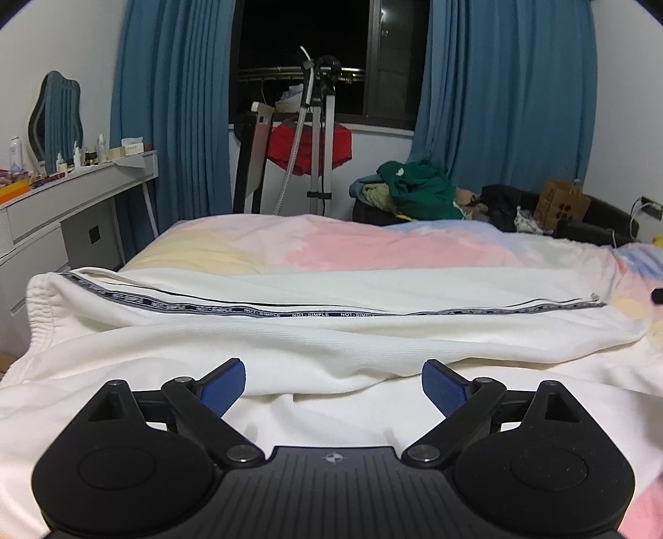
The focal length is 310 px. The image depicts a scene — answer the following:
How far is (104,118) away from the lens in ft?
4.330

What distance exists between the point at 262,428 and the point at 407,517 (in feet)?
0.724

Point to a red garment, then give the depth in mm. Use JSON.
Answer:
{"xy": [309, 149], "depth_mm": 1255}

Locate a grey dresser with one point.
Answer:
(62, 212)

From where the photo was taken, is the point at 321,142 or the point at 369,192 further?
the point at 369,192

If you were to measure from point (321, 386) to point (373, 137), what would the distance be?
1.672m

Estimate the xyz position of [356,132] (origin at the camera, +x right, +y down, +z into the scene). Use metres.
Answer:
(0.138, -0.888, 1.605)

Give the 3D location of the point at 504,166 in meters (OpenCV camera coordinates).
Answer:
(1.046, -0.748, 1.583)

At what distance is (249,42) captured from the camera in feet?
5.036

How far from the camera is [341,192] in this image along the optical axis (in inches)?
68.54

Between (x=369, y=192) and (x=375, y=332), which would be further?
(x=369, y=192)

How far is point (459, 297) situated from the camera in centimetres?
46.4

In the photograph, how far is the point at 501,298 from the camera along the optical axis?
0.458 meters

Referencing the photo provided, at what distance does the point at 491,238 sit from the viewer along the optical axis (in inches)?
24.55

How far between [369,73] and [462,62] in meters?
0.559

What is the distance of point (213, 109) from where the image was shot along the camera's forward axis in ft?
4.785

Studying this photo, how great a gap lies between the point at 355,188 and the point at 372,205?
129 mm

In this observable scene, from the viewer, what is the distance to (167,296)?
1.109ft

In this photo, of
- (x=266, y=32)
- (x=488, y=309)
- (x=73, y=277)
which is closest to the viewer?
(x=73, y=277)
